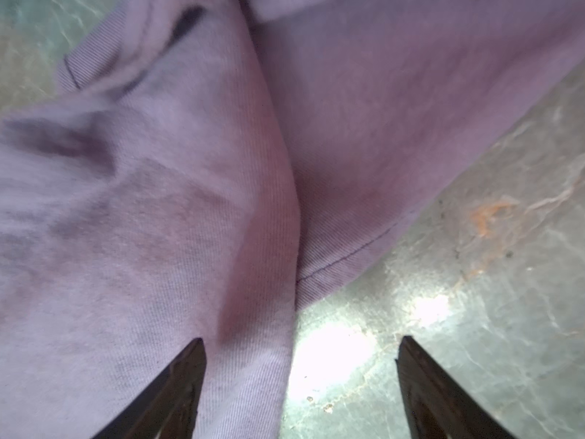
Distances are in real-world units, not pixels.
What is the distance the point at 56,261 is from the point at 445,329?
0.19 meters

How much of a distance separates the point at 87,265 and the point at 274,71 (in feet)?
0.40

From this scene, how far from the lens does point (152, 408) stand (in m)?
0.07

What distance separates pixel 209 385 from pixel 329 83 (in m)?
0.14

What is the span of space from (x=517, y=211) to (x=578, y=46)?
66mm

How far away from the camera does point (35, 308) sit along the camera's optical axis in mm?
120

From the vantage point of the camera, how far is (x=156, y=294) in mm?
115

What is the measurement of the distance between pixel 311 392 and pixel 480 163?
14.1 cm

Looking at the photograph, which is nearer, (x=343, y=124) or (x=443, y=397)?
(x=443, y=397)

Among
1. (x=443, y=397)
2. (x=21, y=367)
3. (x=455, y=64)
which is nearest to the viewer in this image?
(x=443, y=397)

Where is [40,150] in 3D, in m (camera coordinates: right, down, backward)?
(-0.113, -0.029, -0.113)

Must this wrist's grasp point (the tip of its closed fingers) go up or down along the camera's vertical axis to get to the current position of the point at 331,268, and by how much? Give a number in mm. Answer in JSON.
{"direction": "up", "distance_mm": 25}

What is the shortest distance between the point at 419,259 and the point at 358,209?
0.125 feet

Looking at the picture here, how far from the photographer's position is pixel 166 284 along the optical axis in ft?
0.38

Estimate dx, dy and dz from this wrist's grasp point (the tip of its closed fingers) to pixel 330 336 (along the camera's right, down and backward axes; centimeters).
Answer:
(1.9, 1.1, -3.9)

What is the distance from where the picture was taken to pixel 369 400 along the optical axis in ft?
0.44

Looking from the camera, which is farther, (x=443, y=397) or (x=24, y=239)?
(x=24, y=239)

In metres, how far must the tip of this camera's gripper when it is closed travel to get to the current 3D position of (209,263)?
0.05

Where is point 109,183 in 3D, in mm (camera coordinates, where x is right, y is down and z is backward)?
(-84, -16, -115)

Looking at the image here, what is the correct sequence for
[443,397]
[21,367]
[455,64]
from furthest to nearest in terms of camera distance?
[21,367] → [455,64] → [443,397]

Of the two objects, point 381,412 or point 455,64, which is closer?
point 455,64

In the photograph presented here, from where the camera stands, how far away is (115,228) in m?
0.11

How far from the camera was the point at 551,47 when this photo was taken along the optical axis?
0.320 feet

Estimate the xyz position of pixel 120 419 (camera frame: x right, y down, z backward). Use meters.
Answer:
(-0.042, 0.046, -0.064)

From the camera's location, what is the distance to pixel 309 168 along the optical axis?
12.4 cm

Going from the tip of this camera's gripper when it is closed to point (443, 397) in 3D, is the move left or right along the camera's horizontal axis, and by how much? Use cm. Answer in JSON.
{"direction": "right", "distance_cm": 3.7}

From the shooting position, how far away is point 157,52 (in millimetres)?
106
